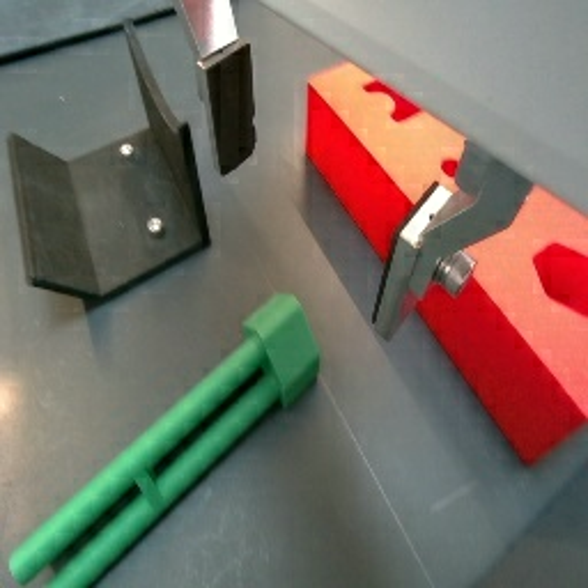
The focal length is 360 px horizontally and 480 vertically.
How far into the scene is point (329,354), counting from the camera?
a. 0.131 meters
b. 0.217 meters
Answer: b
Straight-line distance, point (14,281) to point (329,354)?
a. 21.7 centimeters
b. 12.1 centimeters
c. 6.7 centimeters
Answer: a
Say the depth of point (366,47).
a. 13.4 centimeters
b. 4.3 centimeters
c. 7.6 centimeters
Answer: c
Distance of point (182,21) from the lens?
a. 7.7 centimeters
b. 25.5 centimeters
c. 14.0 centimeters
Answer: c
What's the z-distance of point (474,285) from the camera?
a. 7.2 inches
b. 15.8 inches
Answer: a
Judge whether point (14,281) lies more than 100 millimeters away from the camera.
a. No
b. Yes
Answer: b
